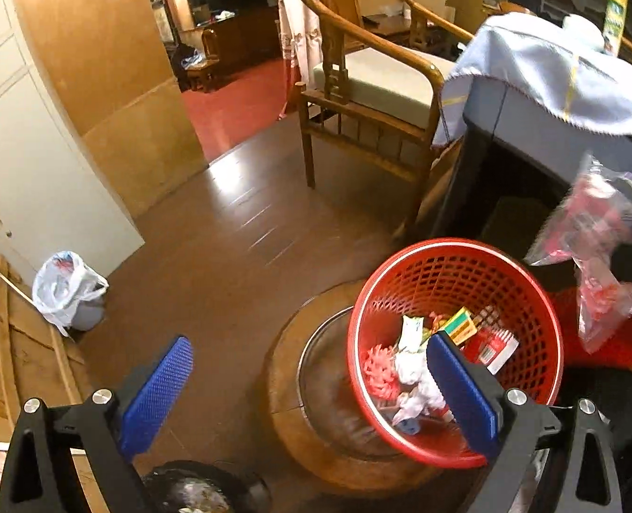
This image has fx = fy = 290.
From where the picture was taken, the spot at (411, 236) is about 97.3 cm away.
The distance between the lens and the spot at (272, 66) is 245.8 cm.
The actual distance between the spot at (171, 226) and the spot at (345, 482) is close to 113.5 cm.
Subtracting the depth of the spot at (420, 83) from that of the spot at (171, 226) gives 48.1 cm.
